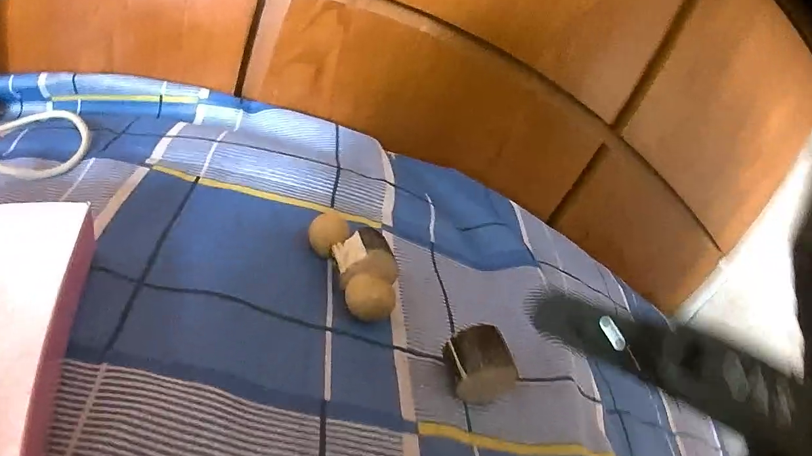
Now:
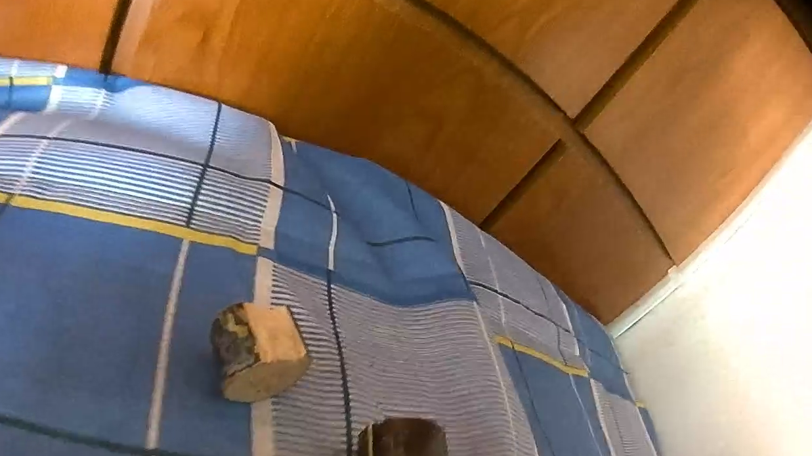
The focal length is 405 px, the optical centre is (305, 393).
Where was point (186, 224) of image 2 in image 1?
[331, 206]
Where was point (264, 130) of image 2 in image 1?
[373, 145]
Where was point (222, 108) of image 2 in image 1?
[339, 128]
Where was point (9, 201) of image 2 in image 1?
[197, 181]
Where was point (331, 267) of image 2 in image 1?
[432, 240]
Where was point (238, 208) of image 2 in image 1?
[365, 198]
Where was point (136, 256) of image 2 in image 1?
[301, 222]
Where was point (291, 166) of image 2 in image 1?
[398, 172]
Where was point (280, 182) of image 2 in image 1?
[392, 181]
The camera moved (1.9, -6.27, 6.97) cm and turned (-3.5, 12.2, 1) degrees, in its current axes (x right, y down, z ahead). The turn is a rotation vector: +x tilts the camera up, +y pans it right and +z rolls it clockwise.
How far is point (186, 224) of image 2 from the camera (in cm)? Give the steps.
Match in image 1: (331, 206)
Lens distortion: too large to triangulate
Depth by eye: about 17.8 cm
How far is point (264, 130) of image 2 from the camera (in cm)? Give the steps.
Match in image 1: (373, 145)
Lens distortion: too large to triangulate
Depth by eye: about 22.7 cm
